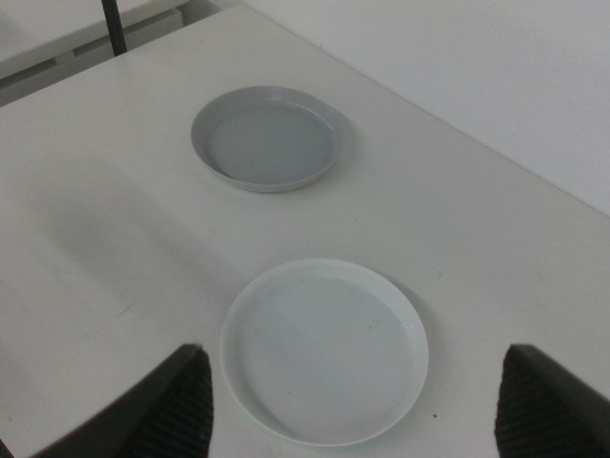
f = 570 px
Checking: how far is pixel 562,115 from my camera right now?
63.0 cm
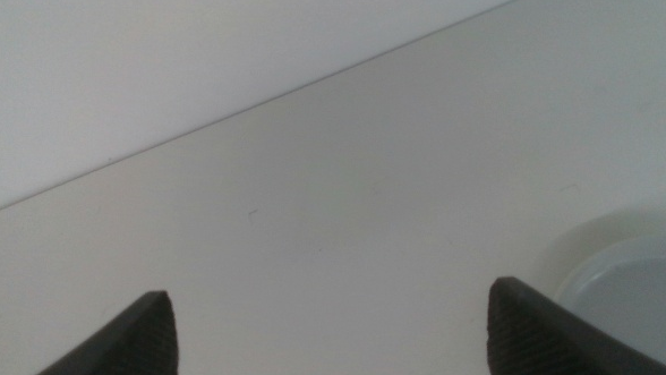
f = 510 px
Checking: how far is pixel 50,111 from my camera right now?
44.4 cm
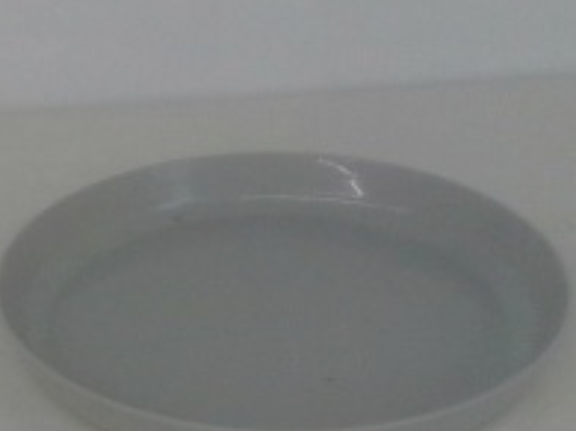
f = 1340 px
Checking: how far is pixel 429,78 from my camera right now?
65.5 cm
